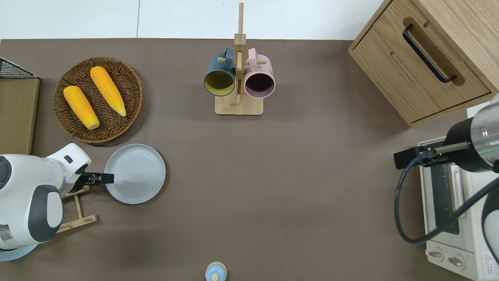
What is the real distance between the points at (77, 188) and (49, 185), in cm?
13.2
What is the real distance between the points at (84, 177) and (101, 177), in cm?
3.8
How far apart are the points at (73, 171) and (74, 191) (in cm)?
9.1
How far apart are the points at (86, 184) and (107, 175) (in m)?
0.056
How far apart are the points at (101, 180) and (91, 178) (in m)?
0.029
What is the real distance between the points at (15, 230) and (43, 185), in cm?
8.8
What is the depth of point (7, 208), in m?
0.479
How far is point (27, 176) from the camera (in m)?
0.503
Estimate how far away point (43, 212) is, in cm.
50.9
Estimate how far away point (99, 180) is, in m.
0.712
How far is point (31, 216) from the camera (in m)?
0.497
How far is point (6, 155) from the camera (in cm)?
50.2
